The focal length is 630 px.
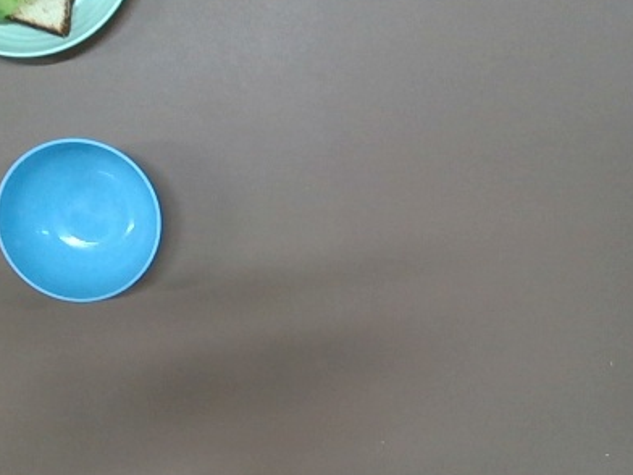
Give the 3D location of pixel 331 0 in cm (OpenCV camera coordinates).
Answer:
(1.2, -20.1, 54.4)

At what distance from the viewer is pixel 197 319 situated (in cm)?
57.3

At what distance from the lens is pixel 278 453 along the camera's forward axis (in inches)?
23.85

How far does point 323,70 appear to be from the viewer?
1.812ft

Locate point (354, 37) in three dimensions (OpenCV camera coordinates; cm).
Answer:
(3.1, -17.1, 55.1)

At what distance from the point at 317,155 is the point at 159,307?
0.656 feet

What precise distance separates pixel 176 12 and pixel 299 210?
7.87 inches

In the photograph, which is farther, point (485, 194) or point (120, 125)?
point (485, 194)

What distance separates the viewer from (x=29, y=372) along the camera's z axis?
22.07 inches

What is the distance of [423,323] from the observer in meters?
0.60

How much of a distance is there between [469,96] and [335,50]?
125 millimetres

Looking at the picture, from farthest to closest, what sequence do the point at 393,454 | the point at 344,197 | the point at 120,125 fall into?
the point at 393,454 > the point at 344,197 > the point at 120,125

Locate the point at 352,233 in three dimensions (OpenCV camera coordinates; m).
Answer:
(0.032, -0.003, 0.579)

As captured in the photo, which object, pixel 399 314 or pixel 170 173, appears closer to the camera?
pixel 170 173

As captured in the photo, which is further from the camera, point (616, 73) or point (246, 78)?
point (616, 73)

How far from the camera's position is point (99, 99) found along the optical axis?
53.1 cm

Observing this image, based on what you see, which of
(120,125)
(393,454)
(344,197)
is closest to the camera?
(120,125)

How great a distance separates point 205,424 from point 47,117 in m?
0.32

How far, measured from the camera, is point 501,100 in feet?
1.89

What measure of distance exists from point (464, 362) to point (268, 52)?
342mm

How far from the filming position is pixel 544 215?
0.60 m

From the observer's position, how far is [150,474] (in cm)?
59.2

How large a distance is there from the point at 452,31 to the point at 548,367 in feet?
1.08
